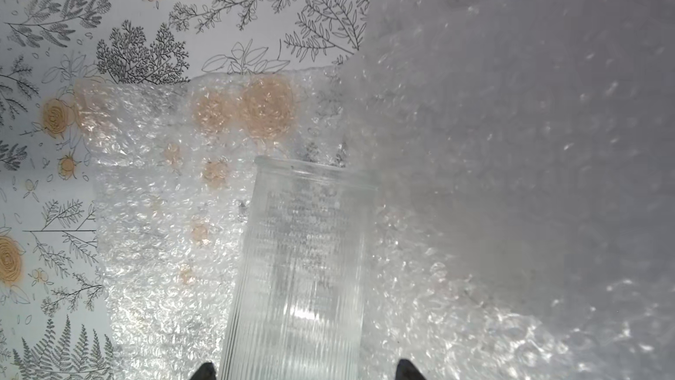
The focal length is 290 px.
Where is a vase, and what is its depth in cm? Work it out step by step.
Location: (295, 301)
Endpoints: (230, 312), (362, 326)
Size in pixels = √((362 - 230)² + (326 - 312)²) = 133 px
Actual size ≈ 9.6 cm
Depth = focal length · actual size / size in pixels = 290 · 9.6 / 133 = 20.9 cm
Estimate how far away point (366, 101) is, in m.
0.180
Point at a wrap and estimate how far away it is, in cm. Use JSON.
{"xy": [536, 150], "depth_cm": 16.0}
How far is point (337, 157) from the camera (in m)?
0.188
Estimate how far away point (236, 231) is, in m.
0.212
